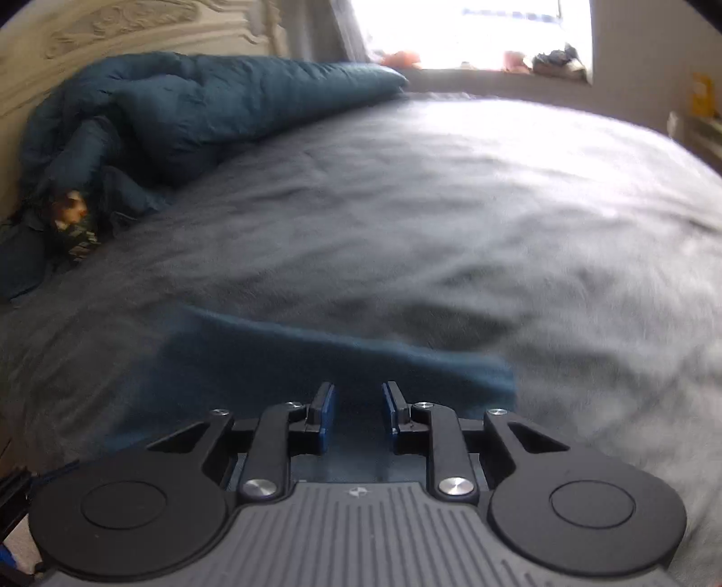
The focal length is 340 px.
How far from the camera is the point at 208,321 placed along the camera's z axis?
20.2 cm

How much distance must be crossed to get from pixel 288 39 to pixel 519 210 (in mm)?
1958

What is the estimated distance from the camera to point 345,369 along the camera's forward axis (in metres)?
0.175

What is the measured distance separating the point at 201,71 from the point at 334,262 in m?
0.853

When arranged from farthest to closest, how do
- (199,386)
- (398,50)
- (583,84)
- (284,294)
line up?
(398,50)
(583,84)
(284,294)
(199,386)

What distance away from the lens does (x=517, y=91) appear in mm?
1558

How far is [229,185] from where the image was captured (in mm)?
627

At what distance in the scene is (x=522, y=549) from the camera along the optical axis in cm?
3.9

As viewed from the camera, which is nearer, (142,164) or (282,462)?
(282,462)

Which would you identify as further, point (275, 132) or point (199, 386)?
point (275, 132)

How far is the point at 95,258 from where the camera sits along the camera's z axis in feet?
1.573

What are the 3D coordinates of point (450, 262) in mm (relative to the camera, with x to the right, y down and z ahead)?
(86, -45, 312)

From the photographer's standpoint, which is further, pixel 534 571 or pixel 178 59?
pixel 178 59

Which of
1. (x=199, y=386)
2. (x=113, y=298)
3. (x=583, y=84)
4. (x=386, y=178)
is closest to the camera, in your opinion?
(x=199, y=386)

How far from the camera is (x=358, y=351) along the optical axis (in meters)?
0.181

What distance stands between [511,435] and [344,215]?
0.394 m

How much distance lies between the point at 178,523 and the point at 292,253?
346 millimetres

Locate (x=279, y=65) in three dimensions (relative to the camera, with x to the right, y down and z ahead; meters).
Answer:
(-0.256, -0.782, 0.847)

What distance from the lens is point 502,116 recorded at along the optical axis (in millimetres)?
823

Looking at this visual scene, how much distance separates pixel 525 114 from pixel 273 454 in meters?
1.146

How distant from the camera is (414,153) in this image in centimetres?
59.2

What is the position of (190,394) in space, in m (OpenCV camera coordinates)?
(-0.099, 0.049, 0.174)

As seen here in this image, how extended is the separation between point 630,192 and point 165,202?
2.965 feet
